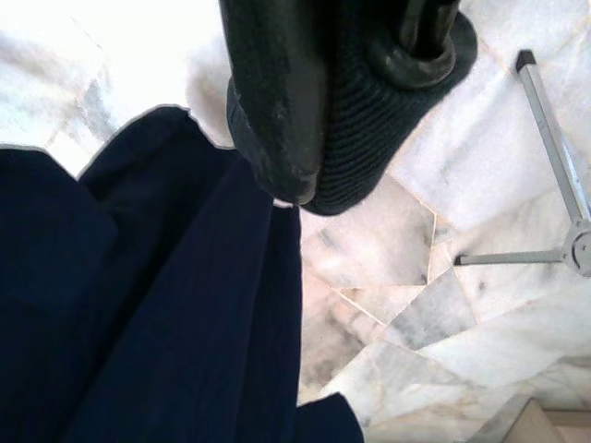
Prompt: Estimate depth: point (560, 427).
(a) 1755 mm
(b) 643 mm
(c) 1063 mm
Response: (c) 1063 mm

Prompt: So how far away from us is point (82, 39) in this picture?
(a) 232 mm
(b) 458 mm
(c) 326 mm
(d) 642 mm
Response: (d) 642 mm

Prompt: Please tell me the depth of point (543, 232) as seen from the camera.
(a) 1703 mm
(b) 427 mm
(c) 214 mm
(d) 853 mm
Response: (d) 853 mm

Prompt: How far does point (323, 226) lie from the point of view of this shot?
(a) 216 mm
(b) 425 mm
(c) 109 mm
(d) 838 mm
Response: (d) 838 mm

Prompt: Depth of point (446, 185) from the viewer?
(a) 795 mm
(b) 456 mm
(c) 261 mm
Response: (a) 795 mm

Prompt: Please determine how far apart point (543, 232) and point (307, 70) are.
(a) 971 mm
(b) 443 mm
Response: (a) 971 mm

Prompt: Along the viewing direction, how far away is point (307, 70)?
(a) 102 mm
(b) 48 mm
(c) 70 mm
Response: (c) 70 mm

